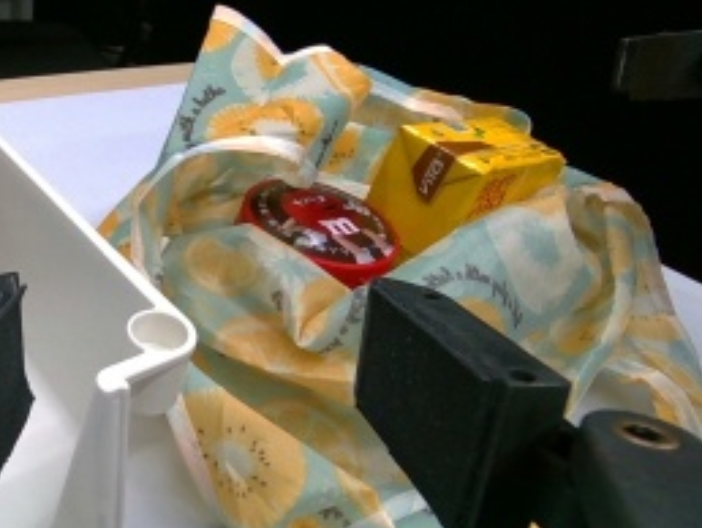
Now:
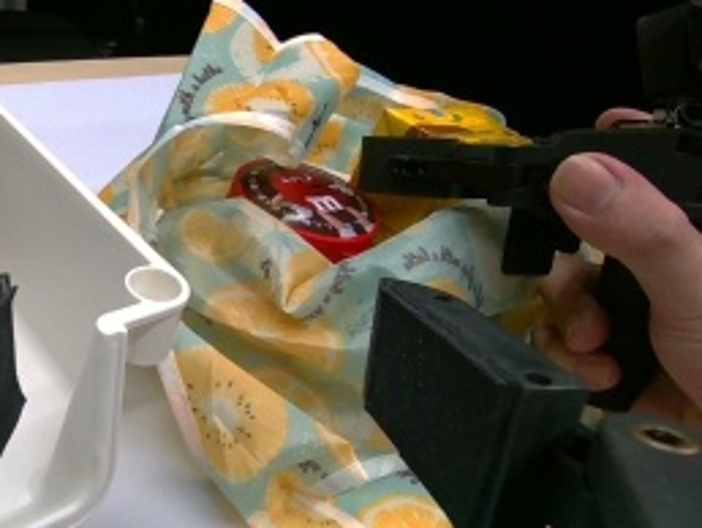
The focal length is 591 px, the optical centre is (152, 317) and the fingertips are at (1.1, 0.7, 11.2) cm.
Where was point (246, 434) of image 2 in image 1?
[260, 482]
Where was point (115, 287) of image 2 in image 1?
[117, 333]
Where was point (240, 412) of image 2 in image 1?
[254, 459]
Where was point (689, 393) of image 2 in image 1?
out of view
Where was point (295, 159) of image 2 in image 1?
[306, 179]
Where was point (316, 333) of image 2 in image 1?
[334, 366]
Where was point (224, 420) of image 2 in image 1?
[237, 468]
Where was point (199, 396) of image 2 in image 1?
[210, 441]
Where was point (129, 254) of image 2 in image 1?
[131, 295]
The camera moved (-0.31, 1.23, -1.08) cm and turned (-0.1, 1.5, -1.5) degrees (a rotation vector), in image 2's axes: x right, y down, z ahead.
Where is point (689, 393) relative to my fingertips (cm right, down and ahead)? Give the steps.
Match in image 1: out of view, so can't triangulate
Estimated depth ~ 19.2 cm
Right of the camera ~ 17.7 cm
Down from the camera ~ 2.5 cm
Offset = (right, down, depth) - fingertips = (17.7, 2.5, 19.2) - (1.1, 0.7, 11.2) = (16.6, 1.8, 8.0) cm
Between the fingers? no
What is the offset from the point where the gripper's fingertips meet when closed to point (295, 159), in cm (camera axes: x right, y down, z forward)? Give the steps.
Match in image 1: (306, 179)
Lens distortion: small
Without the rotation = (306, 179) rotated by (0.1, -1.5, 1.5) degrees = (293, 183)
Disparity in y = 183 - 159 = 24 px
Pixels from centre = 183 - 317 = -134 px
Depth = (focal length * move down - pixels from centre * move ahead) / disparity = (591 * 1.23 - (-134) * (-1.08)) / 24 = (726.93 - 144.72) / 24 = 582.21 / 24 = 24.3 cm
Right of the camera = (x - centre x) * depth / focal length = (295 - 152) * 24.3 / 591 = 5.9 cm
Down from the camera = (y - centre y) * depth / focal length = (159 - 317) * 24.3 / 591 = -6.5 cm
Offset = (right, down, depth) - fingertips = (5.9, -6.5, 24.3) - (1.1, 0.7, 11.2) = (4.8, -7.2, 13.1) cm
Between the fingers? no
